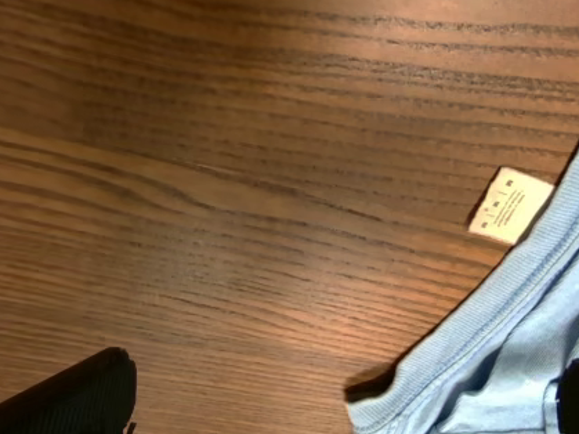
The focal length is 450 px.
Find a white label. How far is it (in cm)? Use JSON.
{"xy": [518, 192], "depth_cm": 16.1}
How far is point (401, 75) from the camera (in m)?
0.140
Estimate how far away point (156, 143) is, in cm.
14.5
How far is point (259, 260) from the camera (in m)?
0.167
